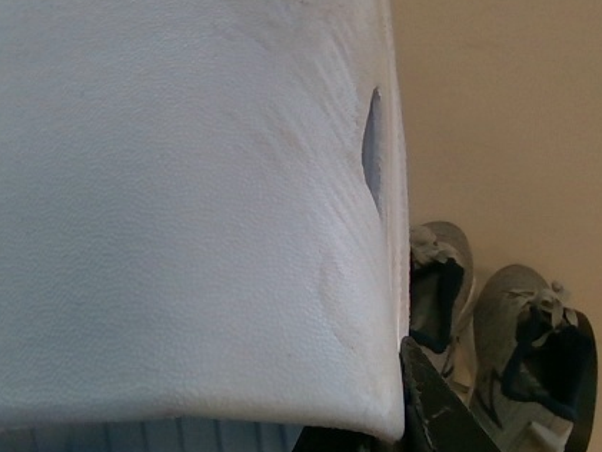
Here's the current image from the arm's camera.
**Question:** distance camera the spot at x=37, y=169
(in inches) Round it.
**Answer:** 3 inches

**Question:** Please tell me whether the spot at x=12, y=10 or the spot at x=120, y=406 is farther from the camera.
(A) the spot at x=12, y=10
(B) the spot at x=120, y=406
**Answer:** (A)

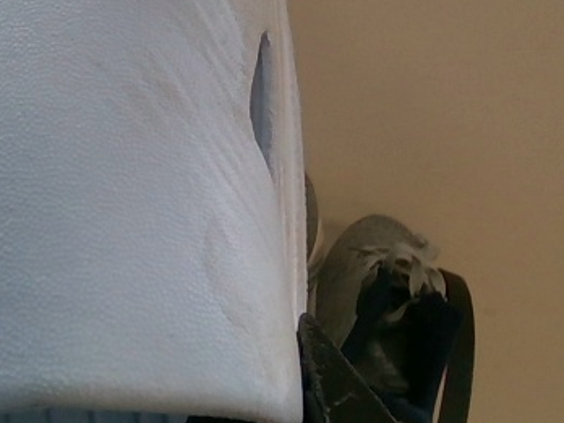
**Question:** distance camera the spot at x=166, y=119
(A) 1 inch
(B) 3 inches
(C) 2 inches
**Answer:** (B)

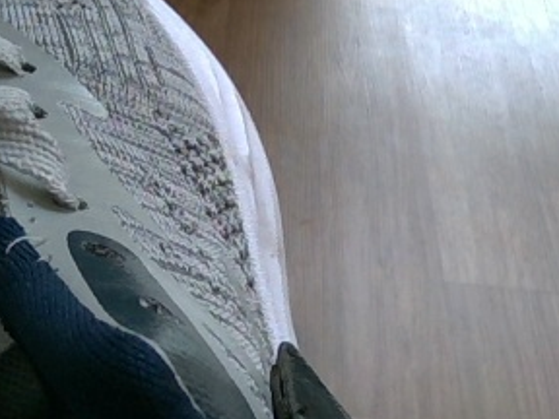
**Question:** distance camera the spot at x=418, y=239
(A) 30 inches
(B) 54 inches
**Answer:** (A)

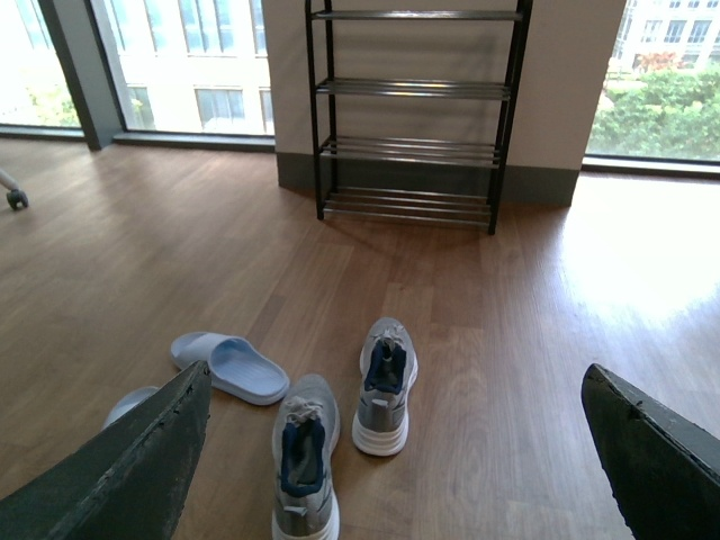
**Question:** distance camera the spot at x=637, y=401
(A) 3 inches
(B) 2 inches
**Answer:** (A)

